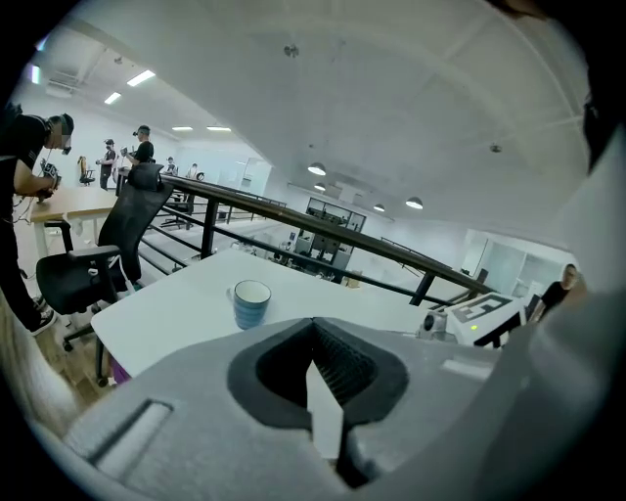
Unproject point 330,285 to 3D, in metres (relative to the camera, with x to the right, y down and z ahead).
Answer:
(0.078, 0.167, 0.664)

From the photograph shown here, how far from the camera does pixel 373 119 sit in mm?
2472

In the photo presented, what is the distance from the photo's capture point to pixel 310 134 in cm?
351.7

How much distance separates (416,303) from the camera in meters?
0.809

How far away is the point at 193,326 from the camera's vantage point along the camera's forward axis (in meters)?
0.237

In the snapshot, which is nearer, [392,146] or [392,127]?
[392,127]

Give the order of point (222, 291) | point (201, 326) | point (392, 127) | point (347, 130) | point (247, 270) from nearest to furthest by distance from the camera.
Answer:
1. point (201, 326)
2. point (222, 291)
3. point (247, 270)
4. point (392, 127)
5. point (347, 130)

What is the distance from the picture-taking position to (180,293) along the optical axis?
29.4cm

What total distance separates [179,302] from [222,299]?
10.9 centimetres

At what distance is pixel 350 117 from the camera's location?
2.612 m

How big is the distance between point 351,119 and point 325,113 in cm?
61.5

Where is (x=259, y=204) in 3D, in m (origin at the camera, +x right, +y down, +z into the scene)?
(-0.276, -0.228, 0.723)

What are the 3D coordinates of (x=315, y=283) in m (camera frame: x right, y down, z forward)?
(0.010, 0.151, 0.636)

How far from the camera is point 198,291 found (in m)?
0.332

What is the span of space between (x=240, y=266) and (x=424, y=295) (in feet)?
3.451

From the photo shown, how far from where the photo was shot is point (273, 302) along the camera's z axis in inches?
16.44

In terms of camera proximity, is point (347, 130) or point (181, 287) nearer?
point (181, 287)

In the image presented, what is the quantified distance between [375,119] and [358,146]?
1.110 m

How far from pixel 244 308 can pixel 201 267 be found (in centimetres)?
29.1

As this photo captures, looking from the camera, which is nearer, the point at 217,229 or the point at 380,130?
the point at 217,229

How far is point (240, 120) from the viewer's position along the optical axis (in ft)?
6.997

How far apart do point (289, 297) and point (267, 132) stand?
4.068 metres

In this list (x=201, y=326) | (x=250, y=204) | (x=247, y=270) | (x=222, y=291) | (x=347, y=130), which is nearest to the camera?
(x=201, y=326)
